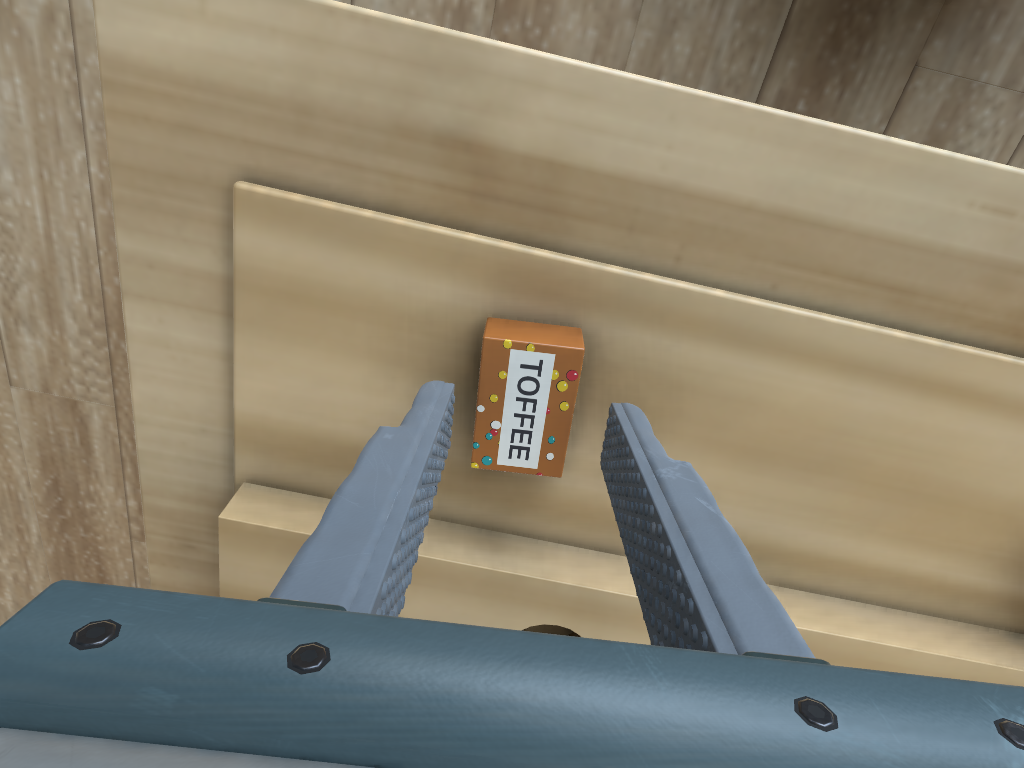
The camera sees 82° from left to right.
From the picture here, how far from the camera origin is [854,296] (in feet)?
0.723

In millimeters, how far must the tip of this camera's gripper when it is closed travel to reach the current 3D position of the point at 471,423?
44

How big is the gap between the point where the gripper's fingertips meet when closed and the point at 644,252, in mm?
76

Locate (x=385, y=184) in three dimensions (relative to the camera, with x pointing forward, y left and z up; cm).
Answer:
(20.9, 4.5, 7.0)

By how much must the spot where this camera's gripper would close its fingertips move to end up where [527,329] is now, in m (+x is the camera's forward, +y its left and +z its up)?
(0.009, 0.000, 0.034)

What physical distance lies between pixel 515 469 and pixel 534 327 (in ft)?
0.184

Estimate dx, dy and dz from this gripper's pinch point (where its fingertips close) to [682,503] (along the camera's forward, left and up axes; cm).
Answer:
(-7.1, -3.4, -1.3)

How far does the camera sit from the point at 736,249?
21.4 cm

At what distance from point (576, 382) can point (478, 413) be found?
3.8cm

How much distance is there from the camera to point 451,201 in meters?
0.211

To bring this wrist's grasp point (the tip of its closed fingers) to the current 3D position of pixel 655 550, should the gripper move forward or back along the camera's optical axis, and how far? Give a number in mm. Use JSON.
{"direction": "back", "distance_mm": 78}

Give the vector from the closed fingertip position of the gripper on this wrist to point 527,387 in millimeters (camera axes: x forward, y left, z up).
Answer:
(6, 0, 13)

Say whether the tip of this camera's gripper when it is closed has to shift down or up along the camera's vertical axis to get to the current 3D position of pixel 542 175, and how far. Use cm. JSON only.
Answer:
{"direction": "up", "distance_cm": 8.6}

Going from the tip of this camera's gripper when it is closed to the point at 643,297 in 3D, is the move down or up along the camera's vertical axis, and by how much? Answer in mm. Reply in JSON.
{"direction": "up", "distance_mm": 46}

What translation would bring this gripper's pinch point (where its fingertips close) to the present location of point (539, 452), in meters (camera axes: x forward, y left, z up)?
(0.019, -0.005, -0.012)

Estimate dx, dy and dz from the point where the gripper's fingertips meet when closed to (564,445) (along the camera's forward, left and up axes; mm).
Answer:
(17, -14, -9)

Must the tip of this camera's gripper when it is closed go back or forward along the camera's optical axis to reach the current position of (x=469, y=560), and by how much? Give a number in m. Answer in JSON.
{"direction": "forward", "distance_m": 0.044}

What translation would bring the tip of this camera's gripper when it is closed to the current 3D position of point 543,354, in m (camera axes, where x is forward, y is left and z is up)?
(0.000, -0.005, 0.024)

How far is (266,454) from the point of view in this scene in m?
0.257

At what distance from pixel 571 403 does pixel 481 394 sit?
33 millimetres
